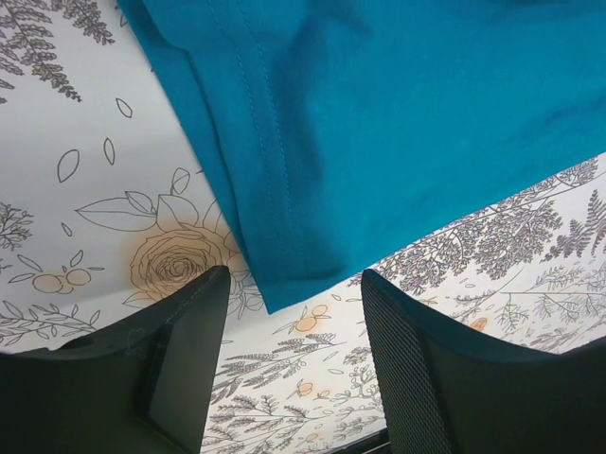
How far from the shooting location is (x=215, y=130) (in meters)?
0.123

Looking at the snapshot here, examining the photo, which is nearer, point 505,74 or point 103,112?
point 103,112

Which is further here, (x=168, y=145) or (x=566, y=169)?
(x=566, y=169)

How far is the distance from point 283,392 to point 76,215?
16.2 centimetres

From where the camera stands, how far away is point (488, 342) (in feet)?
0.247

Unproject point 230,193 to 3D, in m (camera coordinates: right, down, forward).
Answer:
(-0.024, -0.014, 0.139)

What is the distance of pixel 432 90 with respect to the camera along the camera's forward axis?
13.9 cm

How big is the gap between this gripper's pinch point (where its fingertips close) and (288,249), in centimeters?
1.1

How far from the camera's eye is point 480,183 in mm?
171

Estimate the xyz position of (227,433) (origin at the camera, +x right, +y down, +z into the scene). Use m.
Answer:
(-0.043, 0.130, 0.235)

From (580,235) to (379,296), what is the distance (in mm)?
208

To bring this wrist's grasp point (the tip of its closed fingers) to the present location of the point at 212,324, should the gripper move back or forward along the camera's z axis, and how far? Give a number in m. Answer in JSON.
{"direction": "back", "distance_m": 0.027}

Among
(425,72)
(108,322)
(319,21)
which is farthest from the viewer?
(108,322)

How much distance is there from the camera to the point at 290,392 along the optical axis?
0.761 feet

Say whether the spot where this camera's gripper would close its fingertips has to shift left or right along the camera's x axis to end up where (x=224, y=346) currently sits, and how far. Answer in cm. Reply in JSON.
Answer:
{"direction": "left", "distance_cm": 3.4}

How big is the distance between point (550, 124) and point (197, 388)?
184mm

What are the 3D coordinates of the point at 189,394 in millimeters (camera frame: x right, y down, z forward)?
(-28, 44, 98)

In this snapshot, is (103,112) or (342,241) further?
(342,241)

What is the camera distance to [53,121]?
108mm

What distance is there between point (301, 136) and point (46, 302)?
115 mm

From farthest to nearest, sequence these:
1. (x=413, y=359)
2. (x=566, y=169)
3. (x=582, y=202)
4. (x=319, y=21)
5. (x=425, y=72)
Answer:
1. (x=582, y=202)
2. (x=566, y=169)
3. (x=425, y=72)
4. (x=319, y=21)
5. (x=413, y=359)

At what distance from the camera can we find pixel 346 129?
0.434 feet

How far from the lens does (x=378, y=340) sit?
0.115 m

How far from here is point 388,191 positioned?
15.7 centimetres

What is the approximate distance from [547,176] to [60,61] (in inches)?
8.19

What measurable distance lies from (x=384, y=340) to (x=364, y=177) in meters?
0.068

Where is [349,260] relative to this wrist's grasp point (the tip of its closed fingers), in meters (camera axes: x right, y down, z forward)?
(0.025, -0.005, 0.016)
